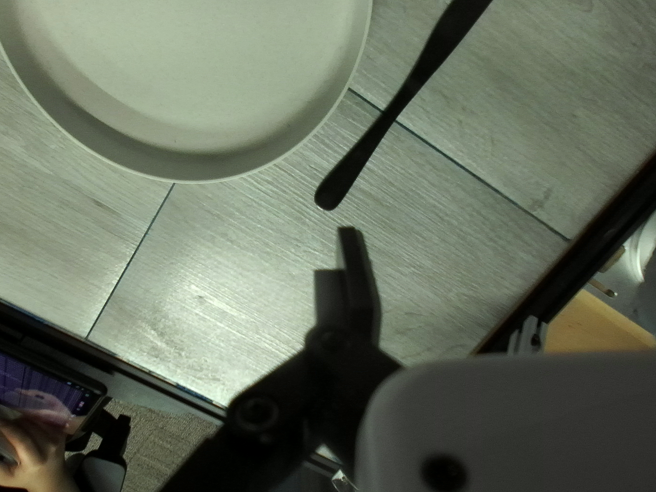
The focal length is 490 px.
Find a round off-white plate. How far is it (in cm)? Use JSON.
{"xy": [191, 86], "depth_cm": 36.3}
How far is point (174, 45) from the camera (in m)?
0.35
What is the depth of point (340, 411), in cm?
10.8
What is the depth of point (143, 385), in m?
0.47
